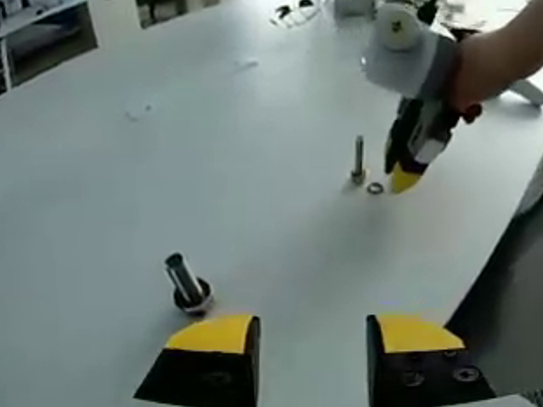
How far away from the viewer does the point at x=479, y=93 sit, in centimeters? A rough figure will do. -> It's 26 centimeters away.
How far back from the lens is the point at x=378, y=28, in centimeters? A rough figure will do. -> The point at x=378, y=28 sits about 25 centimeters away.
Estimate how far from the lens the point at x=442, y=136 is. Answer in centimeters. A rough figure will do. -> 31 centimeters, roughly.
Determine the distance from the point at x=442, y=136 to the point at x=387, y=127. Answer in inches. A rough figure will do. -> About 8 inches, straight-line.
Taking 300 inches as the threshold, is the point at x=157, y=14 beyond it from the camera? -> No
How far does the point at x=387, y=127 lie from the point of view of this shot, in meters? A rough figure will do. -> Its depth is about 0.51 meters.
